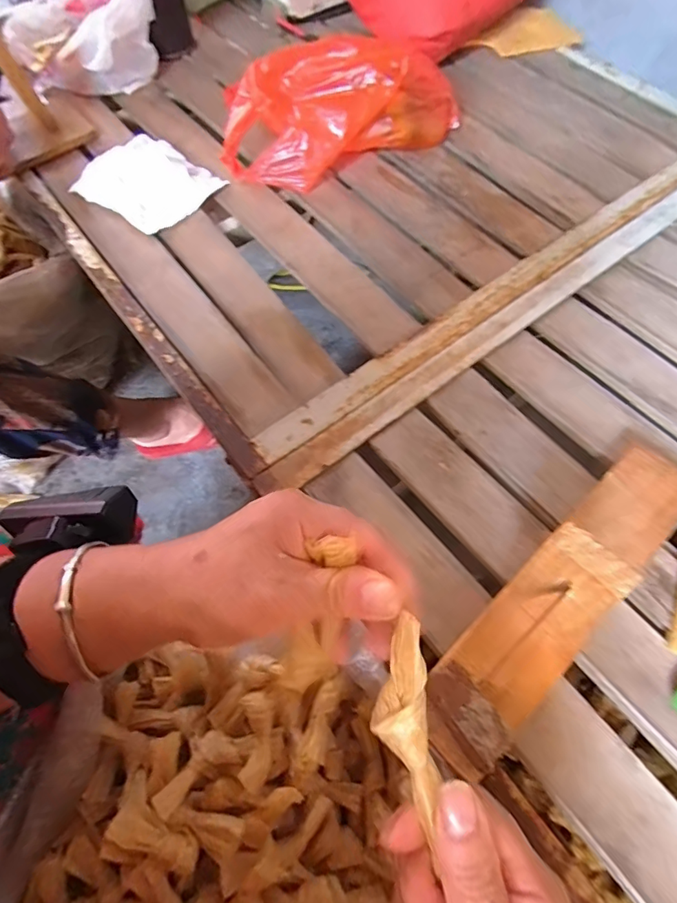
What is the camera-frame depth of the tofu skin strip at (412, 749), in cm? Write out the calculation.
Opposite edges: (400, 614), (437, 876)
Real span across the view ≈ 11.1 cm
Apparent span = sqrt((437 - 400)^2 + (876 - 614)^2) = 265 px
Focal length ≈ 470 px
Distance = focal length * real span / apparent span = 470 * 11.1 / 265 = 19.7 cm
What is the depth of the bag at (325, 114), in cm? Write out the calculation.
Opposite edges: (221, 161), (446, 78)
Real span across the view ≈ 29.1 cm
Apparent span = sqrt((446 - 221)^2 + (161 - 78)^2) = 240 px
Distance = focal length * real span / apparent span = 470 * 29.1 / 240 = 57.0 cm
